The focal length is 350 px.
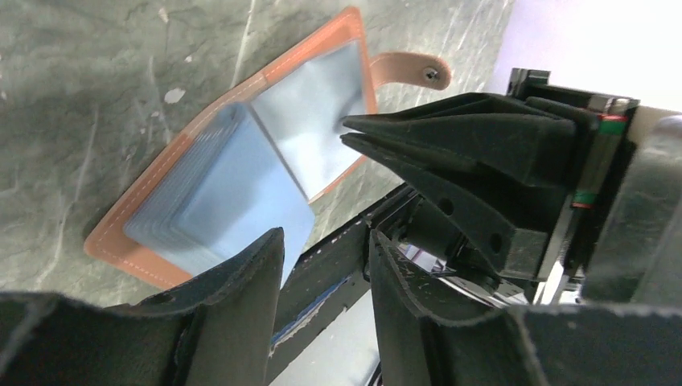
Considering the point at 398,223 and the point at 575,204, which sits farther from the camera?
the point at 398,223

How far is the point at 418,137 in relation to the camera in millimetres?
164

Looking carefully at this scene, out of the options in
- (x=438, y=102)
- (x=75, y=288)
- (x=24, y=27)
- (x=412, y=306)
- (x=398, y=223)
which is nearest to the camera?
(x=412, y=306)

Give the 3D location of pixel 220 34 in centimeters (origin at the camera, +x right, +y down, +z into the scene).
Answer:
(-4.9, -6.6, 14.2)

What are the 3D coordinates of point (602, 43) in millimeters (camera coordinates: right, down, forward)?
(363, -210, 474)

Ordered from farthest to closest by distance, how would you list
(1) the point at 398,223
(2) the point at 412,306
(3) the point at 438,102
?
(1) the point at 398,223, (3) the point at 438,102, (2) the point at 412,306

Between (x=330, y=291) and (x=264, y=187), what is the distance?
19.0cm

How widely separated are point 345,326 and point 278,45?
33.2cm

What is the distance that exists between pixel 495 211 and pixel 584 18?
1.678 feet

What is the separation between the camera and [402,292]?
0.082m

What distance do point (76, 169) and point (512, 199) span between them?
161mm

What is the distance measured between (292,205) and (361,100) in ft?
0.258

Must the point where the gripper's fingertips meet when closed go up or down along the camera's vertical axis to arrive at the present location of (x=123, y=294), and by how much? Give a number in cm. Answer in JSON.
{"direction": "down", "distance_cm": 2.7}

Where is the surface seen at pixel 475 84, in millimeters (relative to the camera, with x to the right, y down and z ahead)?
(187, -152, 476)

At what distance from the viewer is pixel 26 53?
0.318 ft

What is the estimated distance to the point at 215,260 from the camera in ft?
0.518

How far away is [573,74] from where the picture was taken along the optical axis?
1.664ft

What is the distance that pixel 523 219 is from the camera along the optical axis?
124mm

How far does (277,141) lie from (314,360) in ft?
0.915

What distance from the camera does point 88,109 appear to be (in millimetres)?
114

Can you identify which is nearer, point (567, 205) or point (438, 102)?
point (567, 205)

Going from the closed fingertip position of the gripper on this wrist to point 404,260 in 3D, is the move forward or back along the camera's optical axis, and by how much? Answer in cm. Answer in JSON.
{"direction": "back", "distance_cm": 4.5}

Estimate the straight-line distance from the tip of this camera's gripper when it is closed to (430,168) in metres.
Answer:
0.059

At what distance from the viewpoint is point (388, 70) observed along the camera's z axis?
0.214 m

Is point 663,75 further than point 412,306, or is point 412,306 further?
point 663,75

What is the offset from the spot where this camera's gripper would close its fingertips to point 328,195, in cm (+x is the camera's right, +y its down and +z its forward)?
(-0.3, -1.7, 11.6)

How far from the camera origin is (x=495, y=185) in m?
0.146
